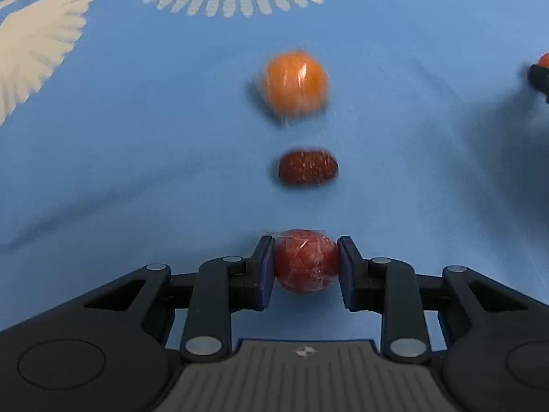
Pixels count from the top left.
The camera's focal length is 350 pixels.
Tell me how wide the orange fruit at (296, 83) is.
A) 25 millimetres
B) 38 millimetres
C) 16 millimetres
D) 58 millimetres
B) 38 millimetres
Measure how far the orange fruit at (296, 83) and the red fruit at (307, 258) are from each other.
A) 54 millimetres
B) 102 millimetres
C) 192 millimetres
B) 102 millimetres
